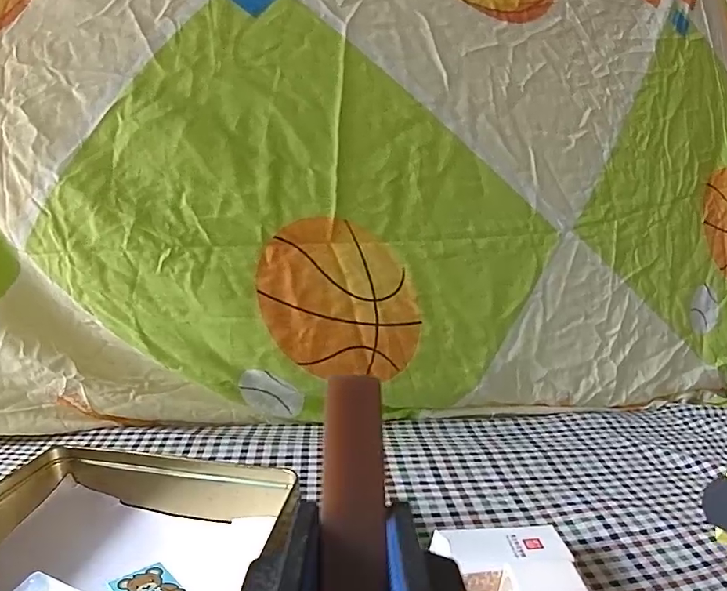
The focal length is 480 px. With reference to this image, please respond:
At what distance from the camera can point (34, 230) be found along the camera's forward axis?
37.9 centimetres

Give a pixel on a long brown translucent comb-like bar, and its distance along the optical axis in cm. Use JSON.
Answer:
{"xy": [352, 526], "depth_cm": 10.2}

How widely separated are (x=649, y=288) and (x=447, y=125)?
0.303 meters

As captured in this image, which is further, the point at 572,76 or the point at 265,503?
the point at 572,76

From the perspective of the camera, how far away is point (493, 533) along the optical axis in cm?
24.5

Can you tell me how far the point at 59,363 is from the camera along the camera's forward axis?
407 mm

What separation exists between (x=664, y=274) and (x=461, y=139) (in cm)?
30.1

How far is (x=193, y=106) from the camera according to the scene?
1.285 ft

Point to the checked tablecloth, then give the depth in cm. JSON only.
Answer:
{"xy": [640, 486], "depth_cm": 34.2}

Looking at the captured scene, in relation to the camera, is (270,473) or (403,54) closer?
(270,473)

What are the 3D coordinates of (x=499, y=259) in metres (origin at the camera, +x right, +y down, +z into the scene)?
(0.134, -0.039, 0.463)

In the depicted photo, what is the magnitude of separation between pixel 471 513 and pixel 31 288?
45.0 centimetres

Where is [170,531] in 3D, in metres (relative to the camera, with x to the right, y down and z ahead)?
(-0.126, 0.147, 0.263)

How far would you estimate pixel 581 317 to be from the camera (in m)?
0.488

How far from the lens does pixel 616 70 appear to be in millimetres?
474

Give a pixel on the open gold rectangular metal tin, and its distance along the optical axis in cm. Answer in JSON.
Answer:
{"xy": [178, 467], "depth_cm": 28.2}

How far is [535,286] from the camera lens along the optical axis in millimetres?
474

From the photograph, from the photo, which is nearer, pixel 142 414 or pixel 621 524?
pixel 621 524

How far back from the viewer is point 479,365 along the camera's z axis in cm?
47.3

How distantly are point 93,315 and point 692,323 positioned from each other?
2.281 feet
